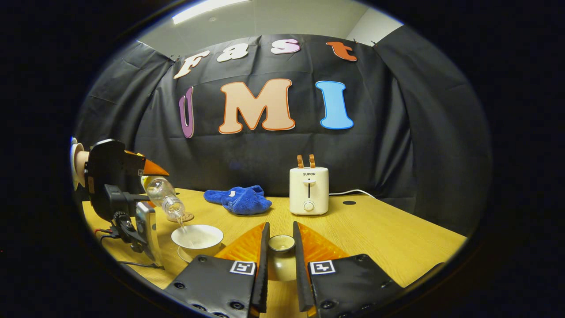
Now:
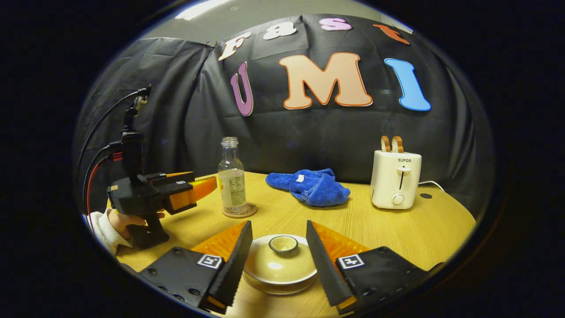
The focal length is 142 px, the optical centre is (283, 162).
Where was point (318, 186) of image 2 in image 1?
[240, 198]
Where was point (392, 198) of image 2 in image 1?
[303, 206]
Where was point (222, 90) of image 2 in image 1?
[170, 110]
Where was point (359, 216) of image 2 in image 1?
[276, 221]
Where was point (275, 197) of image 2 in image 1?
[209, 209]
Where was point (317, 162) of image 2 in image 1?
[248, 180]
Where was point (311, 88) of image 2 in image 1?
[243, 114]
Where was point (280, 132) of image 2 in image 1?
[215, 153]
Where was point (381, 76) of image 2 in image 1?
[308, 99]
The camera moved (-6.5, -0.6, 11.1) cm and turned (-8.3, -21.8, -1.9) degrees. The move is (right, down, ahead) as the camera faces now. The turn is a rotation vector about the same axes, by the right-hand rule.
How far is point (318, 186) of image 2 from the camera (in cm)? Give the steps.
In image 1: (240, 198)
Lens distortion: too large to triangulate
Depth by eye ≈ 38.7 cm
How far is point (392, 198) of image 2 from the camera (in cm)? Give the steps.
In image 1: (303, 206)
Lens distortion: too large to triangulate
Depth by eye ≈ 28.0 cm
